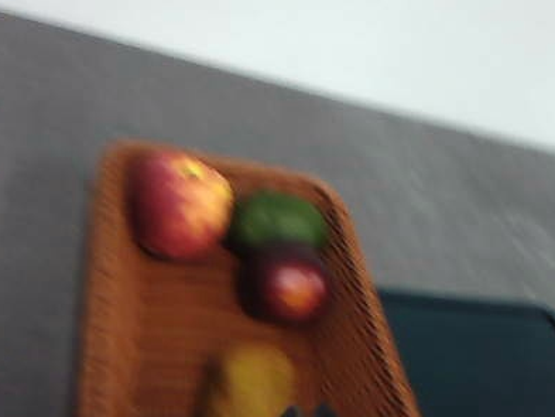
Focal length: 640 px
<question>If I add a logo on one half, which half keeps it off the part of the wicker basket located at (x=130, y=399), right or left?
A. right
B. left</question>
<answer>A.</answer>
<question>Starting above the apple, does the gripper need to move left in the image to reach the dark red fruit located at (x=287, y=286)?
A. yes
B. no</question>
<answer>B.</answer>
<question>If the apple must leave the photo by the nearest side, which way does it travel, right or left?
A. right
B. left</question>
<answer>B.</answer>
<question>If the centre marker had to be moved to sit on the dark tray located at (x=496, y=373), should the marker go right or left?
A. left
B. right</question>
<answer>B.</answer>
